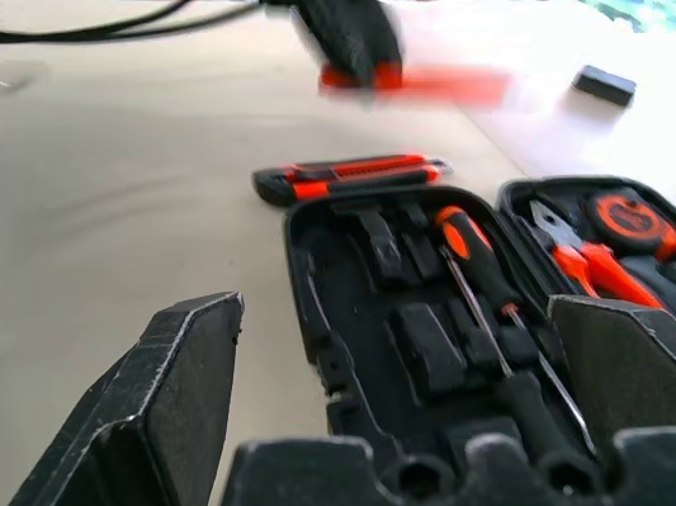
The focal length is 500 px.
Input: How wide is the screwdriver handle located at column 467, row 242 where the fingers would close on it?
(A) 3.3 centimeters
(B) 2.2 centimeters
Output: B
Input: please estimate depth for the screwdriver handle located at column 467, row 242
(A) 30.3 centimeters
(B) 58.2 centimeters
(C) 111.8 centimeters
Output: A
